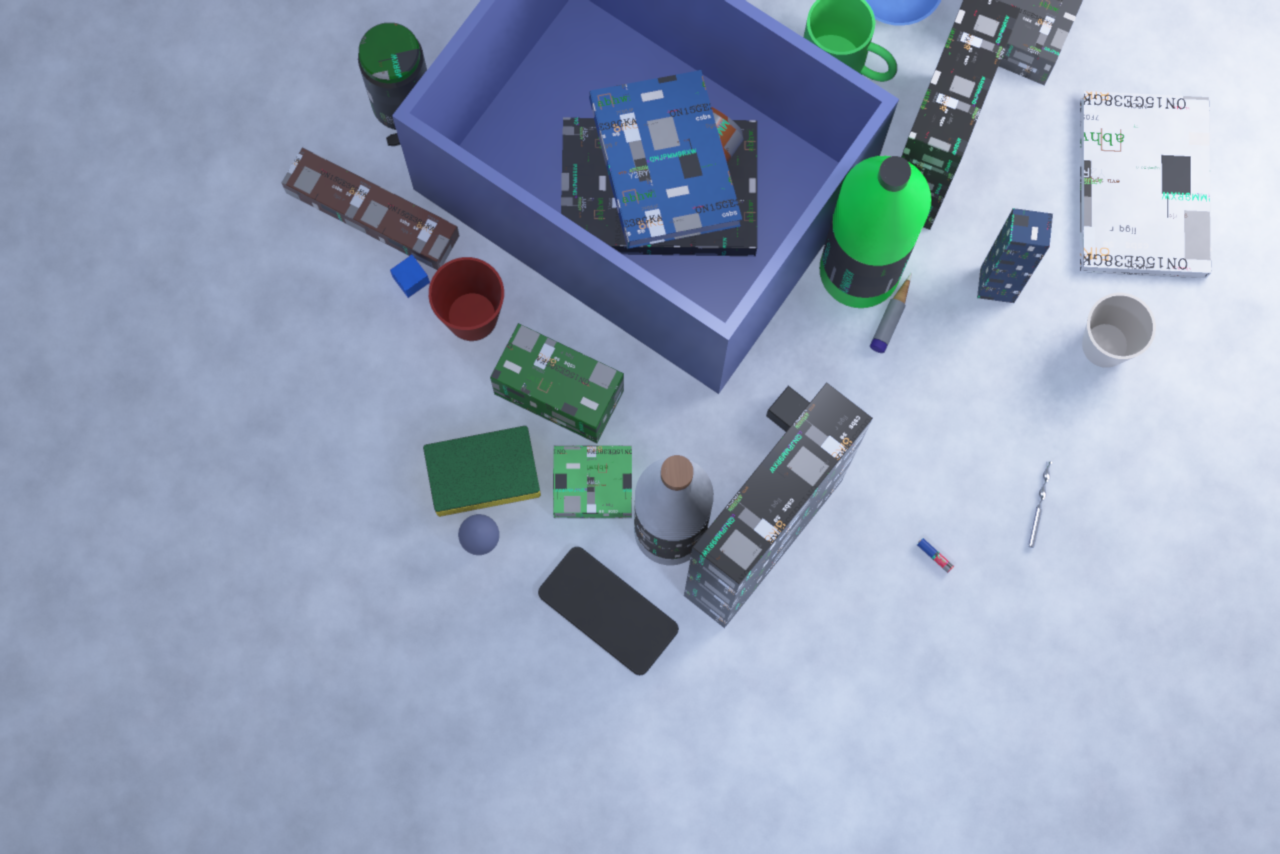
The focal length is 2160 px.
Looking through the camera, the book seen at x=664, y=159 is about 2.21 metres away.
From the lens, the cup seen at x=1118, y=330 is about 2.30 metres away.
In the real scene, the surface at x=406, y=577 and the book seen at x=664, y=159 are separated by 0.51 metres, point to point.
The estimated depth of the surface at x=677, y=195 from the camera is 2.20 metres.
The z-distance from the camera to the surface at x=618, y=561 is 2.25 metres.
Seen from the camera, of the surface at x=306, y=208 and the surface at x=828, y=479 the further one is the surface at x=306, y=208.
